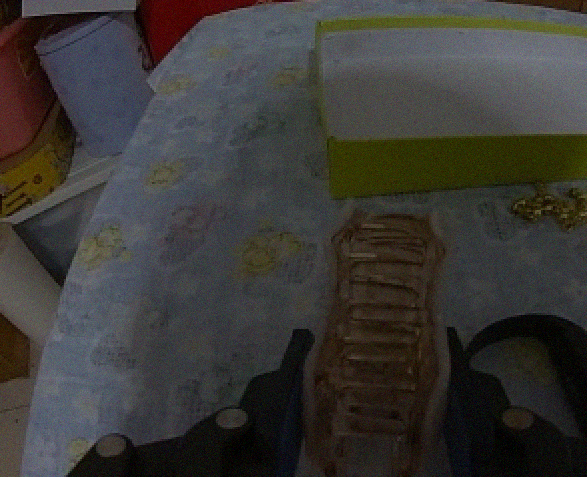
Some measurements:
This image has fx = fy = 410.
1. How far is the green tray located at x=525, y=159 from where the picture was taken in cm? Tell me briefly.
16.5 centimeters, roughly.
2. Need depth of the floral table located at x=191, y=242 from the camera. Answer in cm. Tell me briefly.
18.6 centimeters or so.
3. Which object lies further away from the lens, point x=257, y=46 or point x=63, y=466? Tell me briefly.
Point x=257, y=46 is the more distant one.
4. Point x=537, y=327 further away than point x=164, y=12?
no
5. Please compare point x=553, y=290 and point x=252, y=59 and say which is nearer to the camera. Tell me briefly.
Point x=553, y=290 is closest.
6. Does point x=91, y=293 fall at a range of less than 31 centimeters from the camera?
yes
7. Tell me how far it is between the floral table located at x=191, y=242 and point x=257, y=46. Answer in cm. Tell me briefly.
21.2 centimeters
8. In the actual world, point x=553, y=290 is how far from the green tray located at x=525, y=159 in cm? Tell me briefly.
About 6.4 centimeters apart.
